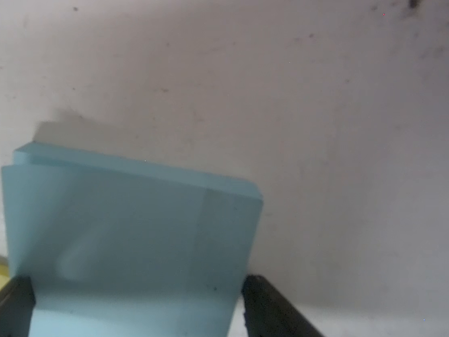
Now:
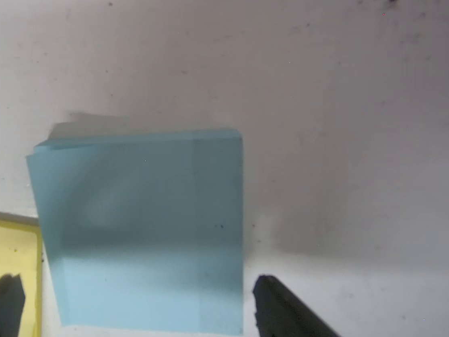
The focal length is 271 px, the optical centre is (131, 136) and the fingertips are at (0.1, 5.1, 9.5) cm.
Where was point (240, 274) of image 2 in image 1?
[226, 329]
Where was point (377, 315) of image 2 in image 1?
out of view
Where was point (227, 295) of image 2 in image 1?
out of view
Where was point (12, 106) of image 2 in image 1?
out of view
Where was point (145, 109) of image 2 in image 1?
[121, 133]
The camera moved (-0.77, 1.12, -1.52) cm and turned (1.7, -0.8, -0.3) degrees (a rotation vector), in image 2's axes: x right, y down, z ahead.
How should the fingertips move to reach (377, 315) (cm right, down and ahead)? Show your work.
Same point in image 1: out of view, so can't triangulate
Depth by eye ≈ 11.2 cm
Right of the camera ≈ 10.2 cm
Down from the camera ≈ 6.9 cm
Offset = (right, down, depth) - fingertips = (10.2, 6.9, 11.2) - (0.1, 5.1, 9.5) = (10.1, 1.8, 1.7) cm
Between the fingers? no
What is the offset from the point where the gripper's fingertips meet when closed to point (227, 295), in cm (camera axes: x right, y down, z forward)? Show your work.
Same point in image 1: out of view, so can't triangulate
Depth by eye ≈ 10.8 cm
Right of the camera ≈ 3.9 cm
Down from the camera ≈ 5.9 cm
Offset = (right, down, depth) - fingertips = (3.9, 5.9, 10.8) - (0.1, 5.1, 9.5) = (3.8, 0.8, 1.3) cm
Between the fingers? maybe
